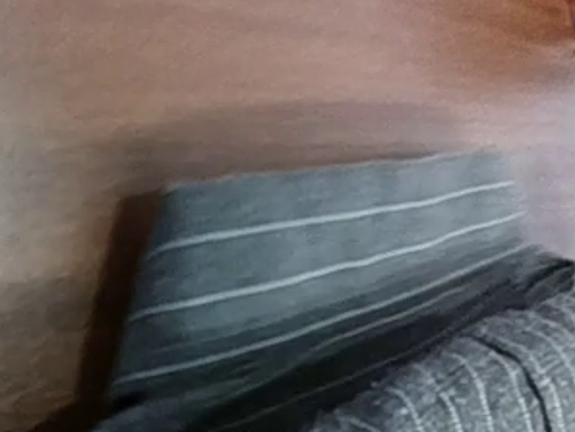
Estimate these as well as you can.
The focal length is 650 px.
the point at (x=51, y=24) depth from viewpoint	12.0 centimetres.
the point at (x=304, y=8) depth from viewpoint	17.5 centimetres.
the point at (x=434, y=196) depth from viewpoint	20.5 centimetres.
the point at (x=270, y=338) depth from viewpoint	15.0 centimetres.
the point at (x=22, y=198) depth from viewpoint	11.4 centimetres.
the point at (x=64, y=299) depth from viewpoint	12.0 centimetres.
